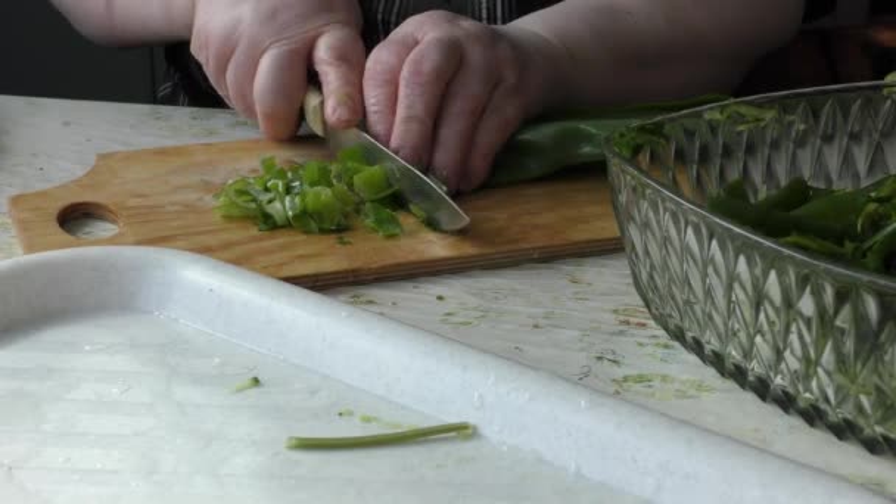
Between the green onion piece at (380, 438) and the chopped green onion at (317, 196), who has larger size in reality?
the chopped green onion

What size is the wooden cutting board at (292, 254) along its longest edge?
roughly 14.3in

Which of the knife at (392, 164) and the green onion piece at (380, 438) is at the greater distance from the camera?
the knife

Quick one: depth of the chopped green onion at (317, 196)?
roughly 43.4in

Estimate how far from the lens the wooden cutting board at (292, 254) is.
roughly 42.1in

